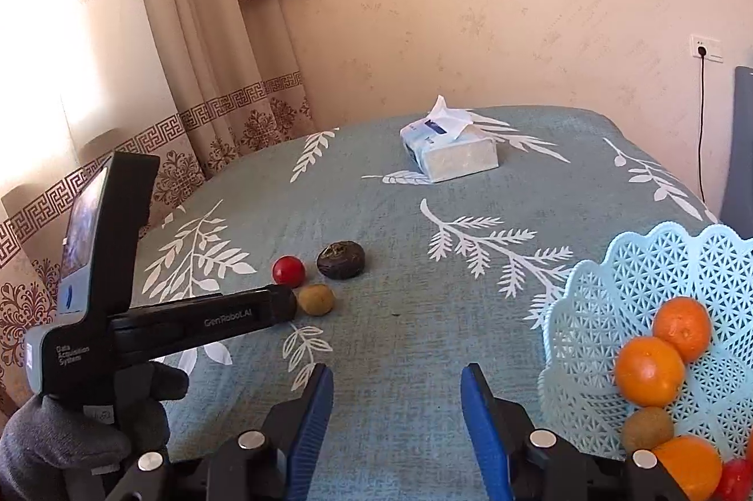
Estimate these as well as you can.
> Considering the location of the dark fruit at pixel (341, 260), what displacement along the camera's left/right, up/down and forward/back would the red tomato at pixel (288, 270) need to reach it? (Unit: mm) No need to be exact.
right by 49 millimetres, then up by 8 millimetres, then back by 6 millimetres
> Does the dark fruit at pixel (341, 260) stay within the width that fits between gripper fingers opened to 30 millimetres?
no
